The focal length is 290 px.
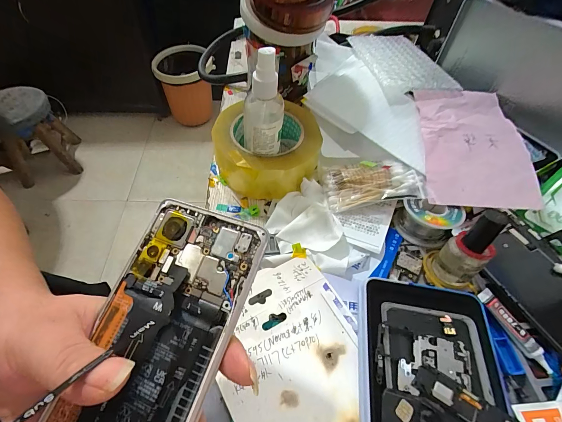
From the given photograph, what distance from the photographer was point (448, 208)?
29.4cm

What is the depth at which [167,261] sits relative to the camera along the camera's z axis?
0.16 m

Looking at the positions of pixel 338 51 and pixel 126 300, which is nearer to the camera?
pixel 126 300

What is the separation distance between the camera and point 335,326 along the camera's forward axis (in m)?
0.24

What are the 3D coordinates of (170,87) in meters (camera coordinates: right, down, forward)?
(-0.516, -0.570, 1.338)

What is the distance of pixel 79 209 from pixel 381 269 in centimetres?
132.9

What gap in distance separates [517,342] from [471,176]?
0.15 metres

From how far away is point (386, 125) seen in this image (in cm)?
35.0

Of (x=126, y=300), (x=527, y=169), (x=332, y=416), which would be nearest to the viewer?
(x=126, y=300)

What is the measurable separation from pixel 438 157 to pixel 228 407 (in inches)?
11.90

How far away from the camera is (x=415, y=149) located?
0.33 m

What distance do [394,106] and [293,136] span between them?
0.12 metres

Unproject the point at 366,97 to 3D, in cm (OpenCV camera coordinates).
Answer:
(10.2, -13.7, 36.8)

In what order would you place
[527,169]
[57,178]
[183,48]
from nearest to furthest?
1. [527,169]
2. [57,178]
3. [183,48]

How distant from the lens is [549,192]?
0.31 m

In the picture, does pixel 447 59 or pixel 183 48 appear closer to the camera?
pixel 447 59

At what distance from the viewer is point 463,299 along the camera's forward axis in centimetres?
25.3

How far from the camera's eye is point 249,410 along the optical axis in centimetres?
20.0

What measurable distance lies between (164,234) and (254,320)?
0.11 m

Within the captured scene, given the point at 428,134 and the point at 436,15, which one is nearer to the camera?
the point at 428,134

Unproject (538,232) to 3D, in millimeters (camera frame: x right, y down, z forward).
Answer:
(244, 21, 299)

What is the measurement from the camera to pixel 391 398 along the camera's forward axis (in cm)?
20.5

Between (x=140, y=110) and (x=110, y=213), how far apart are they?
0.67 m
